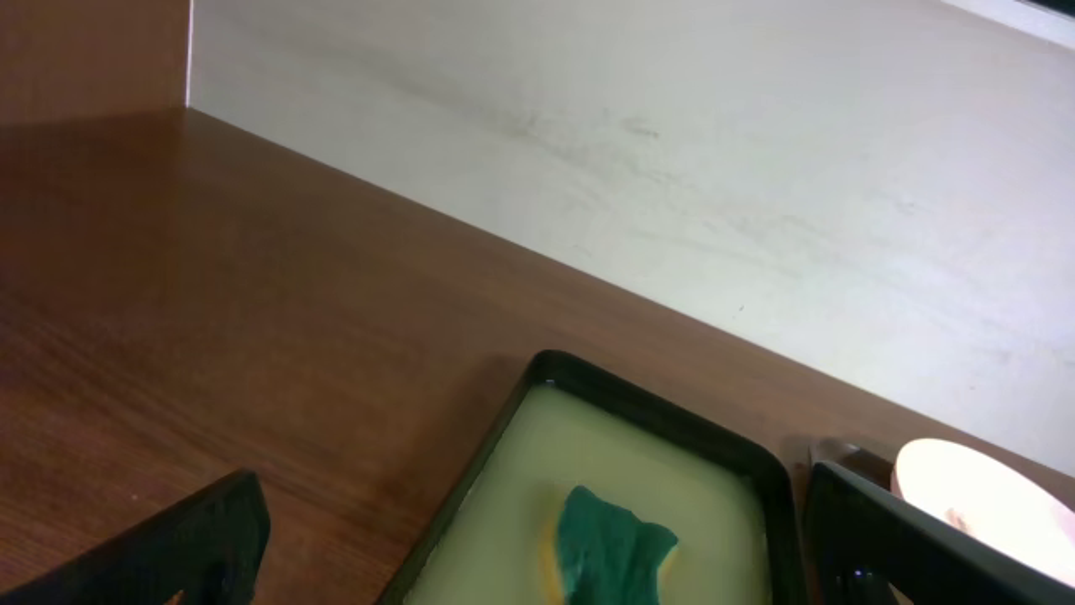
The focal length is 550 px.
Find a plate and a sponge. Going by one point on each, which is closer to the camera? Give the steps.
Plate: at (991, 496), depth ≈ 45.9 cm
Sponge: at (607, 541), depth ≈ 30.1 cm
Comparison: 30.1 < 45.9
Closer: sponge
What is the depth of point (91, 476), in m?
0.245
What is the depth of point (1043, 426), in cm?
59.3
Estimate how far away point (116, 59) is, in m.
0.558
